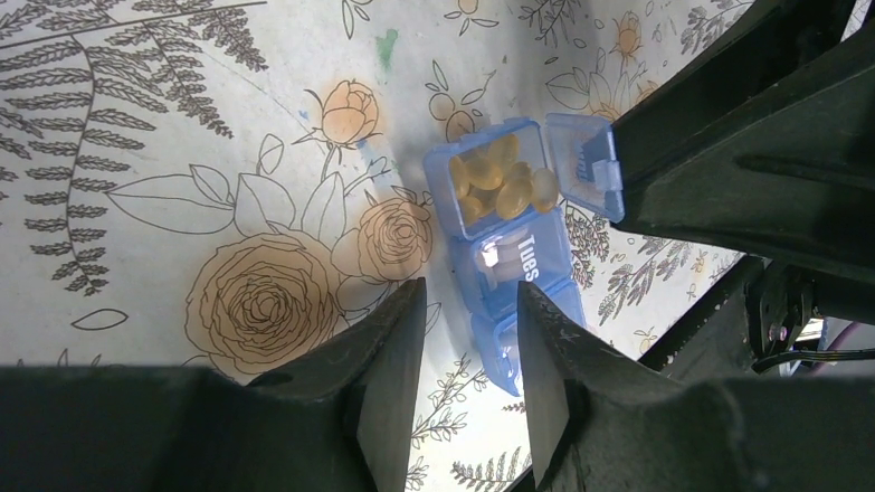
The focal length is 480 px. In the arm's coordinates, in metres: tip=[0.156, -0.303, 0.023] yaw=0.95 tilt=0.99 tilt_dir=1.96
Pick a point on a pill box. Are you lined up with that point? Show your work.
Pill box: pixel (507, 239)
Where the gripper would land if lowered straight down: (469, 291)
Gap right in the image ~ 0.013 m
Gap up in the image ~ 0.016 m
Image right, in the arm's axes = (cos(yaw), sin(yaw)) = (cos(0.95), sin(0.95)) = (0.582, 0.813)
Image up, in the arm's axes = (-sin(yaw), cos(yaw)) = (-0.813, 0.582)
Move = gap right * image right + gap up * image up = 0.013 * (0.582, 0.813) + 0.016 * (-0.813, 0.582) = (-0.005, 0.020) m
Goal = tip + move = (0.156, -0.303) + (-0.005, 0.020) = (0.151, -0.283) m
Distance to move = sqrt((-0.005)**2 + 0.020**2) = 0.021 m
Lined up (within 0.02 m)? 0.021 >= 0.02, so no
